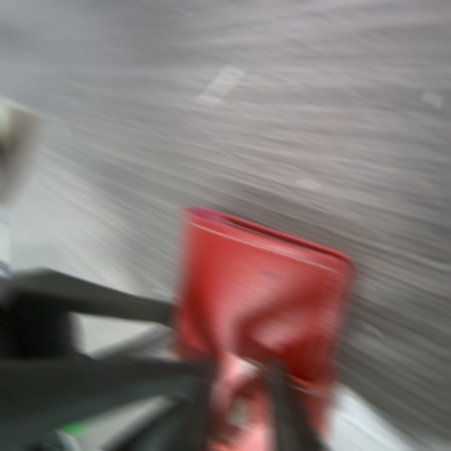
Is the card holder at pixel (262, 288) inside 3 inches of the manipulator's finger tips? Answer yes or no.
yes
